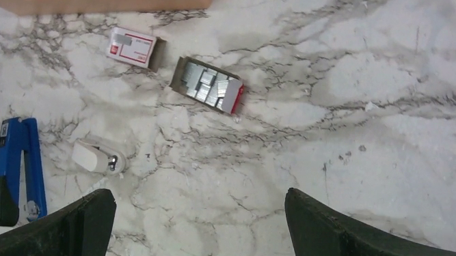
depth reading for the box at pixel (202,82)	30.9 centimeters.
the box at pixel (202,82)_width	3.9 centimeters.
